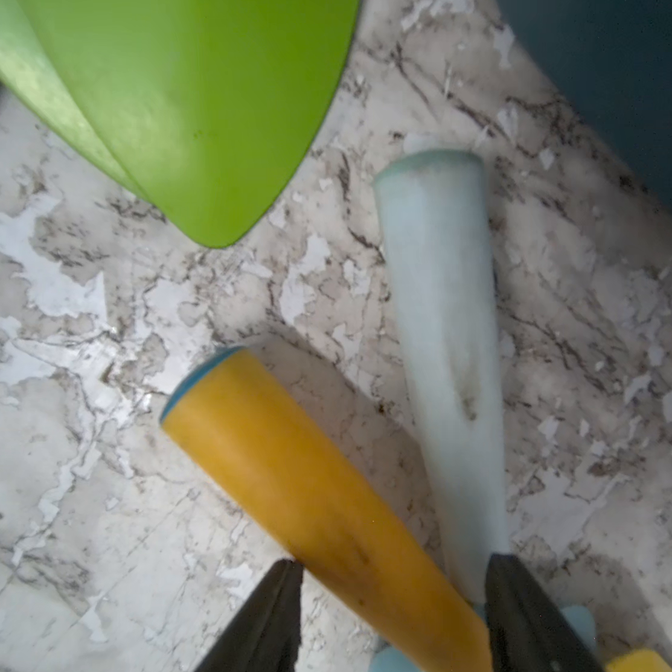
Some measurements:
claw alignment to the pale blue shovel near (442, 294) = right: 12 mm / up: 58 mm
estimated depth of the pale blue shovel near (442, 294) = 93 mm
